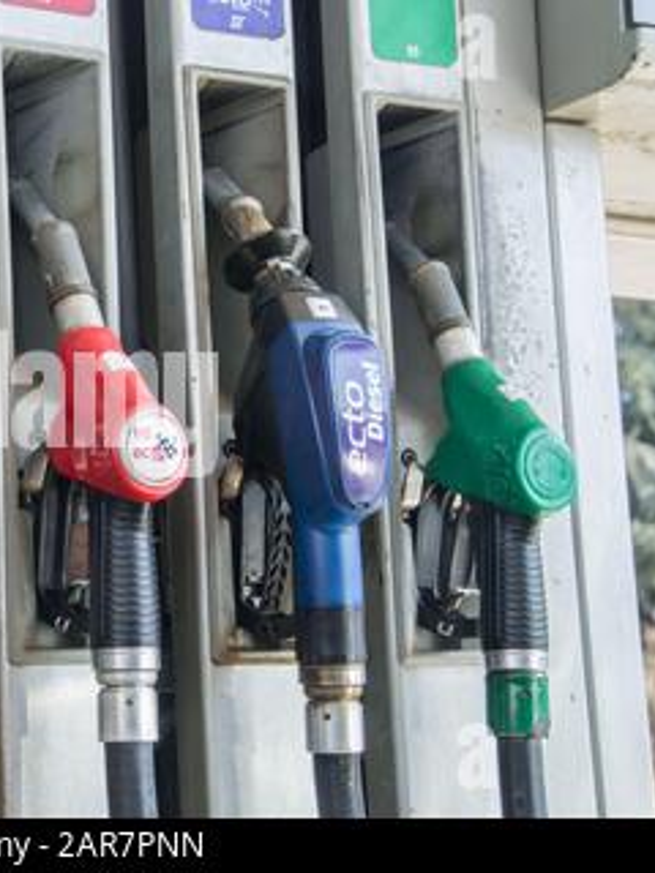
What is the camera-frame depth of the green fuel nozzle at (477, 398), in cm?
146.9
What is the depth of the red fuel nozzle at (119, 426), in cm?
132.0
